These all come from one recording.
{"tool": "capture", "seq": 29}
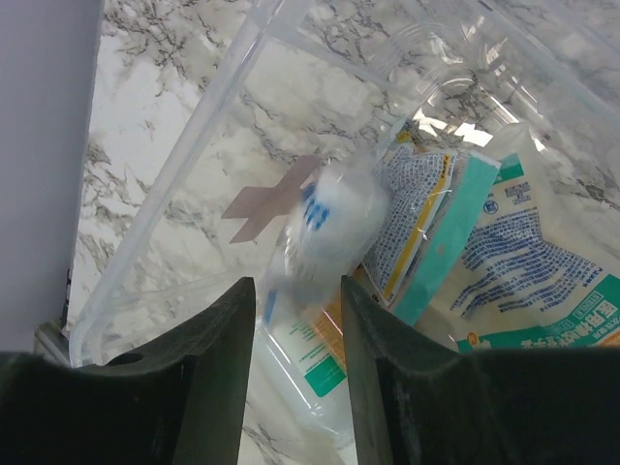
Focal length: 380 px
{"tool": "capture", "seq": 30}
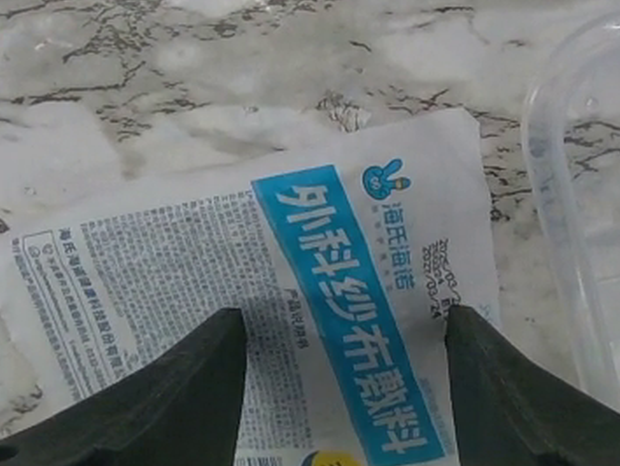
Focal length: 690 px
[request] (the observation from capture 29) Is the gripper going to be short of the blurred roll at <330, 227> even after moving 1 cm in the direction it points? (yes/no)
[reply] yes
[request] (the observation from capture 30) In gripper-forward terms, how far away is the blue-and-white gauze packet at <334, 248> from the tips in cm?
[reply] 1.1 cm
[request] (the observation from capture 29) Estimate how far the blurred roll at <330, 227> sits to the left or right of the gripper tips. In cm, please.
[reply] right 1.3 cm
